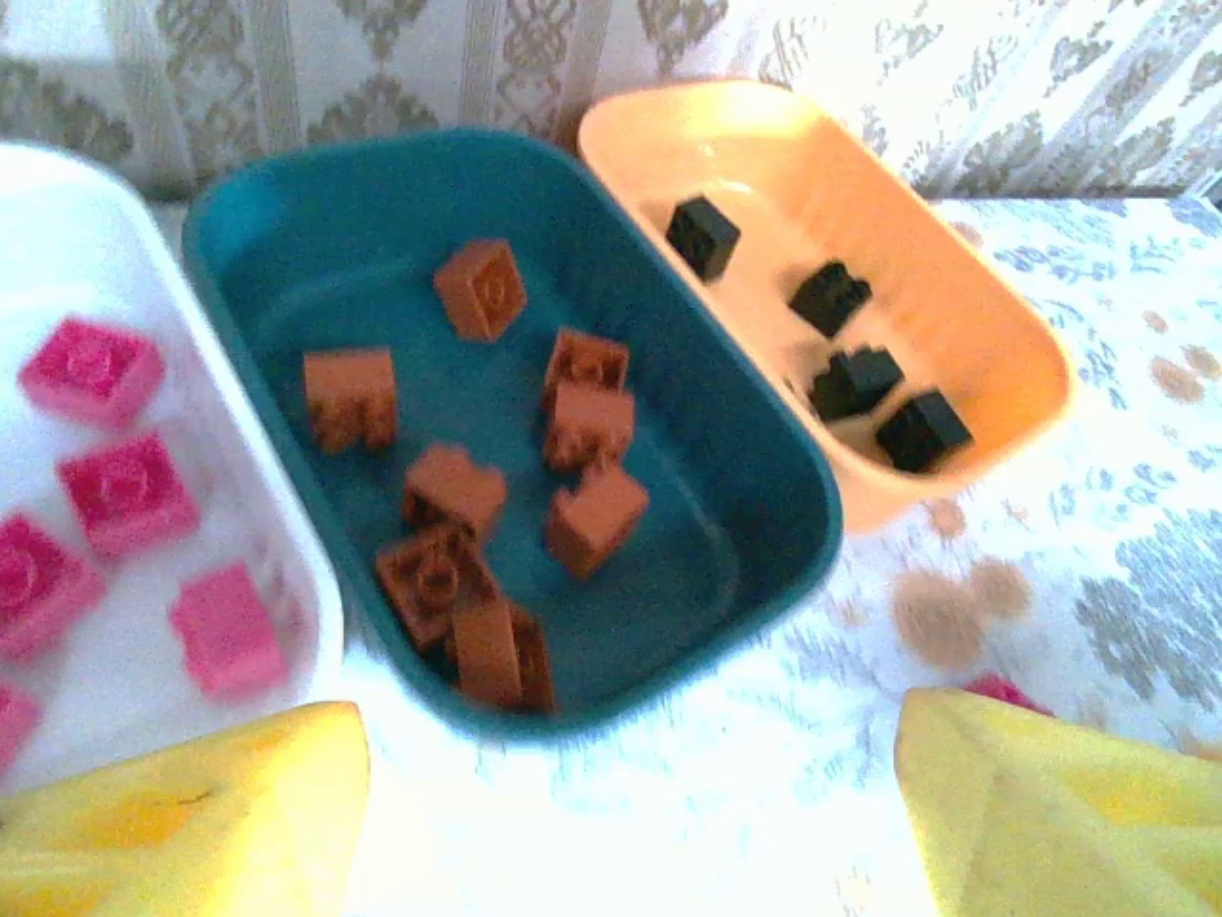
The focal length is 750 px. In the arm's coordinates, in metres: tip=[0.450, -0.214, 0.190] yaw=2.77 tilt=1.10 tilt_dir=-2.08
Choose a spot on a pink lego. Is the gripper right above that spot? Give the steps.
Pink lego: at (96, 373)
Where the gripper would land: (484, 890)
Error right in the image ≈ -0.158 m
Error up in the image ≈ 0.154 m
Image right, in the arm's axes = (cos(yaw), sin(yaw)) = (cos(2.77), sin(2.77)) = (-0.932, 0.363)
Image up, in the arm's axes = (-sin(yaw), cos(yaw)) = (-0.363, -0.932)
Move = error right × image right + error up × image up = -0.158 × (-0.932, 0.363) + 0.154 × (-0.363, -0.932) = (0.091, -0.201) m
Goal = tip + move = (0.450, -0.214) + (0.091, -0.201) = (0.541, -0.415) m
Distance to move = √(0.091² + (-0.201)²) = 0.221 m
Lined up (within 0.02 m)? 0.221 ≥ 0.02, so no
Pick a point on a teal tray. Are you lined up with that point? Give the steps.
Teal tray: at (316, 249)
Where the gripper would land: (484, 890)
Error right in the image ≈ -0.099 m
Error up in the image ≈ 0.231 m
Image right, in the arm's axes = (cos(yaw), sin(yaw)) = (cos(2.77), sin(2.77)) = (-0.932, 0.363)
Image up, in the arm's axes = (-sin(yaw), cos(yaw)) = (-0.363, -0.932)
Move = error right × image right + error up × image up = -0.099 × (-0.932, 0.363) + 0.231 × (-0.363, -0.932) = (0.008, -0.251) m
Goal = tip + move = (0.450, -0.214) + (0.008, -0.251) = (0.458, -0.465) m
Distance to move = √(0.008² + (-0.251)²) = 0.251 m
Lined up (within 0.02 m)? 0.251 ≥ 0.02, so no
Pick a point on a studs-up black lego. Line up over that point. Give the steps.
Studs-up black lego: at (701, 234)
Where the gripper would land: (484, 890)
Error right in the image ≈ 0.076 m
Error up in the image ≈ 0.285 m
Image right, in the arm's axes = (cos(yaw), sin(yaw)) = (cos(2.77), sin(2.77)) = (-0.932, 0.363)
Image up, in the arm's axes = (-sin(yaw), cos(yaw)) = (-0.363, -0.932)
Move = error right × image right + error up × image up = 0.076 × (-0.932, 0.363) + 0.285 × (-0.363, -0.932) = (-0.174, -0.238) m
Goal = tip + move = (0.450, -0.214) + (-0.174, -0.238) = (0.276, -0.452) m
Distance to move = √((-0.174)² + (-0.238)²) = 0.295 m
Lined up before moving (within 0.02 m)? 0.295 ≥ 0.02, so no
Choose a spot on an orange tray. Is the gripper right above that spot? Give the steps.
Orange tray: at (812, 199)
Where the gripper would land: (484, 890)
Error right in the image ≈ 0.148 m
Error up in the image ≈ 0.343 m
Image right, in the arm's axes = (cos(yaw), sin(yaw)) = (cos(2.77), sin(2.77)) = (-0.932, 0.363)
Image up, in the arm's axes = (-sin(yaw), cos(yaw)) = (-0.363, -0.932)
Move = error right × image right + error up × image up = 0.148 × (-0.932, 0.363) + 0.343 × (-0.363, -0.932) = (-0.262, -0.266) m
Goal = tip + move = (0.450, -0.214) + (-0.262, -0.266) = (0.188, -0.480) m
Distance to move = √((-0.262)² + (-0.266)²) = 0.373 m
Lined up (within 0.02 m)? 0.373 ≥ 0.02, so no
